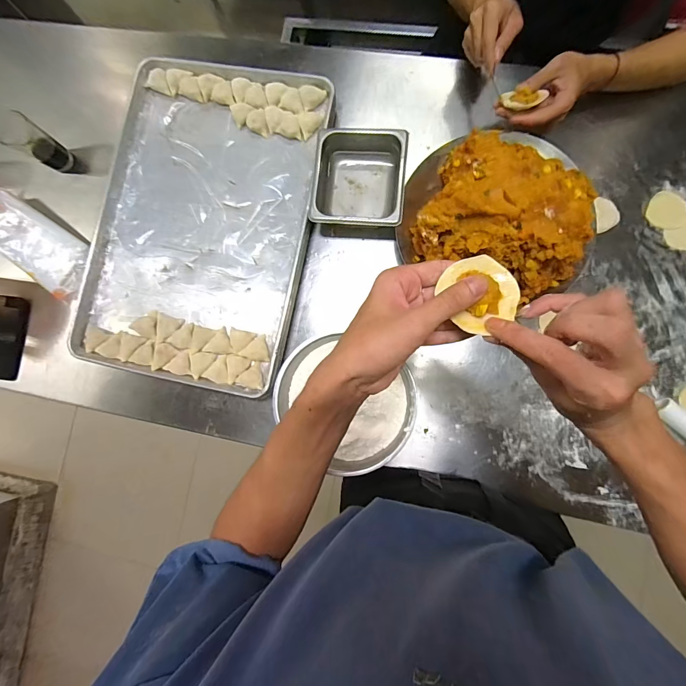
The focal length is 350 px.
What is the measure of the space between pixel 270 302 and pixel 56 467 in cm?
181.7

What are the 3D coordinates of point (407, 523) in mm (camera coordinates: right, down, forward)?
(65, 182, 353)

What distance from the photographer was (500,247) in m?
0.509

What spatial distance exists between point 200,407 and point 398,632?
0.564m

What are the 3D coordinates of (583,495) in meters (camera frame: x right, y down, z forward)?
(0.410, 0.260, 0.598)

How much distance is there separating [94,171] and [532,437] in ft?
3.518

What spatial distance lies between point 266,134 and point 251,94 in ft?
0.283

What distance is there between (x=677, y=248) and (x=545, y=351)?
2.024ft

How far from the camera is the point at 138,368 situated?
2.185ft

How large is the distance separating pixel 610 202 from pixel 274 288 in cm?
62.8

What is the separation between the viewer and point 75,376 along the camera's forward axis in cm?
74.2

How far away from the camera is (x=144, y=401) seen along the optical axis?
0.717m

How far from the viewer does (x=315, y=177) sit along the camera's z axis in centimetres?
63.2

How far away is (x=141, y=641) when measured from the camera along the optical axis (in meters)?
0.252

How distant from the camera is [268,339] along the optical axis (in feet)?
2.118

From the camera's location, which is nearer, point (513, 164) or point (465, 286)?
point (465, 286)

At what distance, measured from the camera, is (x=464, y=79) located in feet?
2.444

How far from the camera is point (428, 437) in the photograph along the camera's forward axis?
62.8 cm

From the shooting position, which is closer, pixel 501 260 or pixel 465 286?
pixel 465 286

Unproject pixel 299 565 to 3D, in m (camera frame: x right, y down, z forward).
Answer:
(-0.036, 0.185, 0.291)

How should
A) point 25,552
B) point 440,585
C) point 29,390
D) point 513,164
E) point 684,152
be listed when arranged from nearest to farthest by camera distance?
point 440,585, point 513,164, point 684,152, point 29,390, point 25,552

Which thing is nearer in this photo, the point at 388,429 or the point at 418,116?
the point at 388,429

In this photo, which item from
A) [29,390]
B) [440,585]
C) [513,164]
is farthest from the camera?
[29,390]
